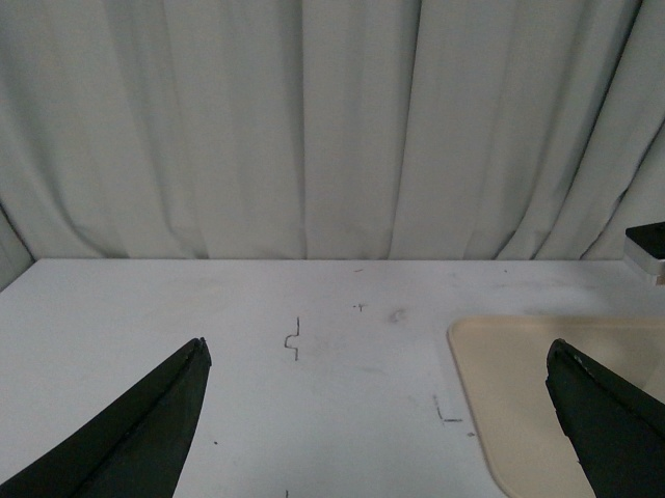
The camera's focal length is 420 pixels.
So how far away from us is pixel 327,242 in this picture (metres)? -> about 0.595 metres
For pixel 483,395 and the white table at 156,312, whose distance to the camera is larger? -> the white table at 156,312
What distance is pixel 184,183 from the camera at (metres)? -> about 0.534 metres
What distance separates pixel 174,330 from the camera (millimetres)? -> about 488 millimetres
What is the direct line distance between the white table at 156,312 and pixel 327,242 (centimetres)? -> about 24.5 centimetres
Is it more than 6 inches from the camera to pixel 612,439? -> no
